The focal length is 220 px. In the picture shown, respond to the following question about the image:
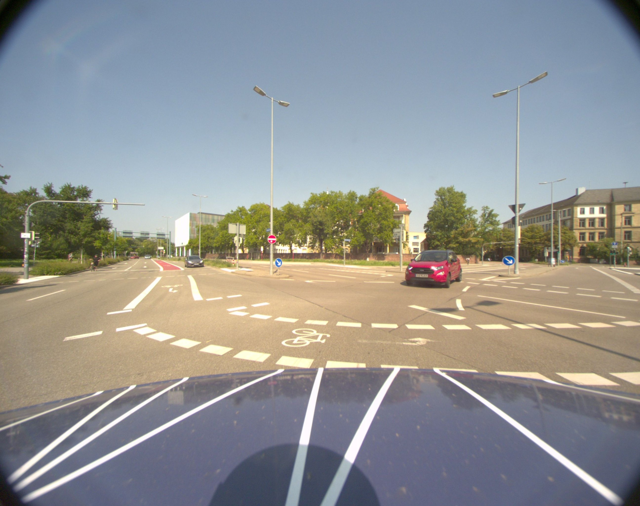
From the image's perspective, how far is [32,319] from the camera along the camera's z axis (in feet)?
20.5

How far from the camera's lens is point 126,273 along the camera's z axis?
20176mm

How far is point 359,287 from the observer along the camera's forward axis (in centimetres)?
1099

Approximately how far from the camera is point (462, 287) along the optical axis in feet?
34.6

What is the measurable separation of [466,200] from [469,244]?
46.1 feet

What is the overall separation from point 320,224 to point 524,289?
33.4 m

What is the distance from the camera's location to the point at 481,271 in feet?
81.7

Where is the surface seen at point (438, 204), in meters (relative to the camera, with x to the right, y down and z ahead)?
(37.14, -16.09, 71.05)

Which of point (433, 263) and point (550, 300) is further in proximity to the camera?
point (433, 263)

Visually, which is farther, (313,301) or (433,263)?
(433,263)

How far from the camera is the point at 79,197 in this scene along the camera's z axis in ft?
187

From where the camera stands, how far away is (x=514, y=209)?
13.8 metres

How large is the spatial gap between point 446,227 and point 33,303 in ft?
251

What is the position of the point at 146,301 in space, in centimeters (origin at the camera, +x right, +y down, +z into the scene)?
(-651, 170, 836)

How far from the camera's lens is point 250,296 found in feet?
29.2

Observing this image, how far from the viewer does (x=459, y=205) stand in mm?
62029

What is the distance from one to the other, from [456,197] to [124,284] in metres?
74.0

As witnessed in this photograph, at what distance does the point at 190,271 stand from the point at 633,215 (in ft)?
388

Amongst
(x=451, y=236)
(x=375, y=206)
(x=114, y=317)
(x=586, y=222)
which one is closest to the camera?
(x=114, y=317)

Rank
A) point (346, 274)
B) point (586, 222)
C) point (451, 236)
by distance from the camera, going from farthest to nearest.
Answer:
point (586, 222), point (451, 236), point (346, 274)

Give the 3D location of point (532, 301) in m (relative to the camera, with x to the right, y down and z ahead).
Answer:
(7.17, 1.56, 7.62)

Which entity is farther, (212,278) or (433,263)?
(212,278)

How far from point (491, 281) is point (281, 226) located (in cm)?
6476
